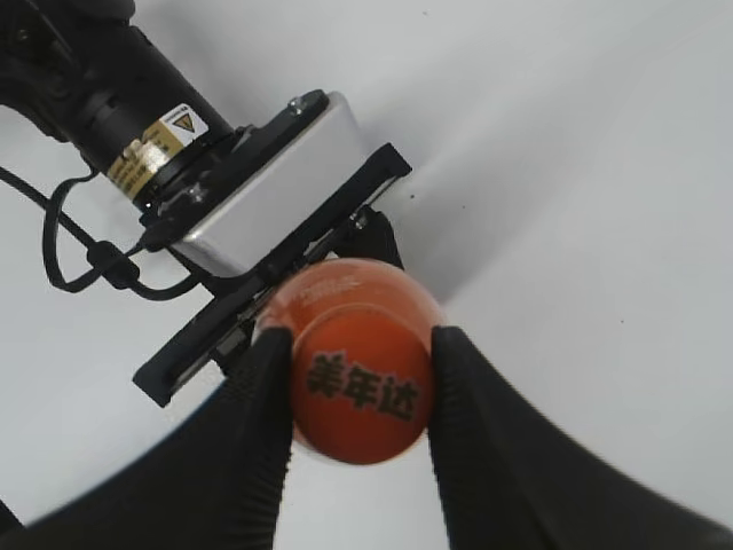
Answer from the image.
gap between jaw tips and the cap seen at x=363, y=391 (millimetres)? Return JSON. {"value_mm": 14}
